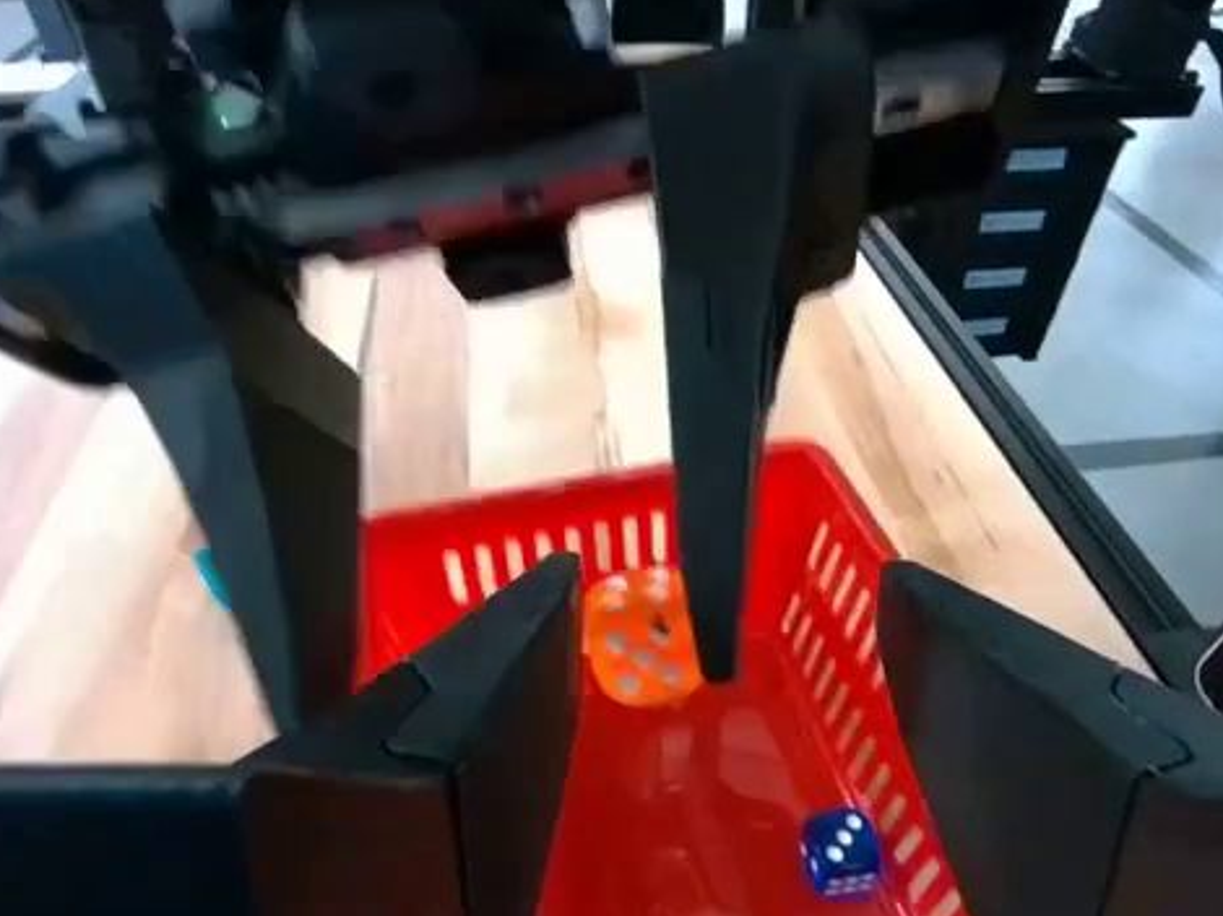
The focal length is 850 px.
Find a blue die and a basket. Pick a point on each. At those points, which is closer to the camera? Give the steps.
Blue die: pixel (836, 841), depth ≈ 17.6 cm
Basket: pixel (703, 776), depth ≈ 20.1 cm
Comparison: 17.6 < 20.1
Answer: blue die
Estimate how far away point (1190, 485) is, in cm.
155.7
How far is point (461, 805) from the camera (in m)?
0.062
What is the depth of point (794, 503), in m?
0.210
